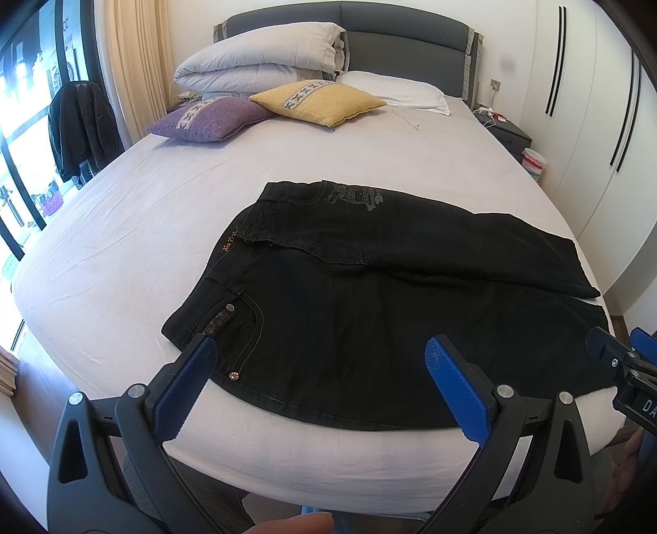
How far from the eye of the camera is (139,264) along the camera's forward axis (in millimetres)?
378

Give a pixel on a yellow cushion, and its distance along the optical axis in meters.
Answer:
(316, 102), 0.720 meters

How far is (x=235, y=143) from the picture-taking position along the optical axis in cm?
68.8

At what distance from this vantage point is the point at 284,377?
256 mm

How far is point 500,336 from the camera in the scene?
271 mm

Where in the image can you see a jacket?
(81,127)

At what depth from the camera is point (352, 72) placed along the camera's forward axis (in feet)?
3.890

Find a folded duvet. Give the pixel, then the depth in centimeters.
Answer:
(258, 57), 90.7 centimeters

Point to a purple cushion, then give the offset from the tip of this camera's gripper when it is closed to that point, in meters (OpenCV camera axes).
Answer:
(209,119), offset (-0.353, -0.497, 0.515)

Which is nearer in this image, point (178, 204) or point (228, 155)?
point (178, 204)

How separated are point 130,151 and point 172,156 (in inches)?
14.70

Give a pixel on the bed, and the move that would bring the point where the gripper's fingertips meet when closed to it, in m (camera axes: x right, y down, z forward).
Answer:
(164, 213), offset (-0.342, -0.151, 0.340)

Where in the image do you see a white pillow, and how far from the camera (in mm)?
(394, 90), 1094 mm

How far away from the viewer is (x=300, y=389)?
247 mm

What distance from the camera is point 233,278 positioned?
0.335 m

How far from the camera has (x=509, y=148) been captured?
1.270 m

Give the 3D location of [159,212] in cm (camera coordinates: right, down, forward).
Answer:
(-35.9, -12.1, 47.4)

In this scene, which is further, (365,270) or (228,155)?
(228,155)

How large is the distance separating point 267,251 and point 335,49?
145.4cm

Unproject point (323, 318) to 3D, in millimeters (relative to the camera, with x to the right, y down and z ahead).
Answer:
(3, 61, 300)

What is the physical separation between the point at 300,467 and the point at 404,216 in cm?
40.1

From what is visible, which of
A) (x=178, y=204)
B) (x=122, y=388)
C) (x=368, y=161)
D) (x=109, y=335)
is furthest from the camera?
(x=368, y=161)

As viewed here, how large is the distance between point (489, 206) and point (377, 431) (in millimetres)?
541
